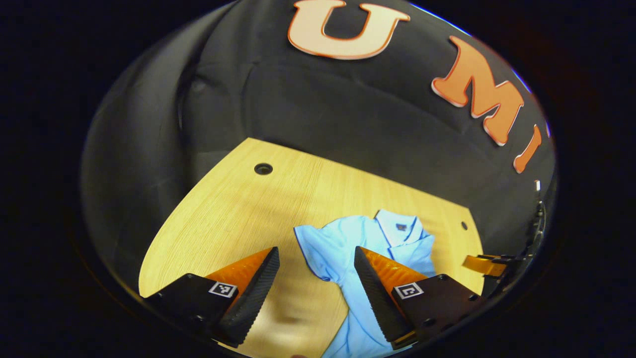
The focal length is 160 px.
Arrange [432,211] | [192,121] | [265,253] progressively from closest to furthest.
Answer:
[265,253] → [192,121] → [432,211]

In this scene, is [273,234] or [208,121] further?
[208,121]

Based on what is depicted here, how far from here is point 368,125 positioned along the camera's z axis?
1.312 feet

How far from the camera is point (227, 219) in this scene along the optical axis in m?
0.311

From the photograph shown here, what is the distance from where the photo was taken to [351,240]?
0.341m

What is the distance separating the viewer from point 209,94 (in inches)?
13.23

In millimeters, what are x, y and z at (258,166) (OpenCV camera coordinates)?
(-183, -58, 461)

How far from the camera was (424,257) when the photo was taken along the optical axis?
0.321 meters

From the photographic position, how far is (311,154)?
21.44 inches

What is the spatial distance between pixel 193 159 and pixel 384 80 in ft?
2.281

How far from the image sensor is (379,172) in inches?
20.69

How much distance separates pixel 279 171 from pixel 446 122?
534 mm

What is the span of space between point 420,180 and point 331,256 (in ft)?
1.459

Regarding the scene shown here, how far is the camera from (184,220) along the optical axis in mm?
268

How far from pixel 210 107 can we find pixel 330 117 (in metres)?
0.396

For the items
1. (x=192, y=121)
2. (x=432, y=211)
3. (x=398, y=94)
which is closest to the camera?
(x=398, y=94)

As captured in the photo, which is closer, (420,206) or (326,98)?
(326,98)

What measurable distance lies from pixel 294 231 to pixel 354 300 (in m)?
0.214

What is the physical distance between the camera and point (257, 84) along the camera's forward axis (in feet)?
1.218

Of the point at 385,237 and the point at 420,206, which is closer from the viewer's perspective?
the point at 385,237

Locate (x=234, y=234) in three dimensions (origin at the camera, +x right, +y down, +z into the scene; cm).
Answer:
(-17.9, 12.5, 29.1)

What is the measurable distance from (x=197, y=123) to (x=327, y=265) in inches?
24.08

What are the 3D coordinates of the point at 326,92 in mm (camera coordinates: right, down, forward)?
(22, -272, 354)
